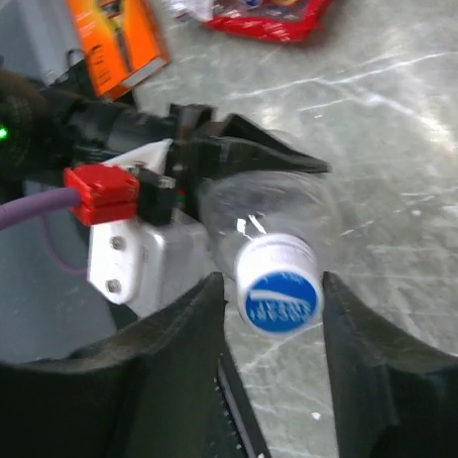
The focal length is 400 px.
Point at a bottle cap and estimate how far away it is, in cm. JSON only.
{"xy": [279, 290], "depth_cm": 12.8}
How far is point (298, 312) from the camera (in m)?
0.132
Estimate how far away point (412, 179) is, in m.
0.389
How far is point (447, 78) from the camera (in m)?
0.374
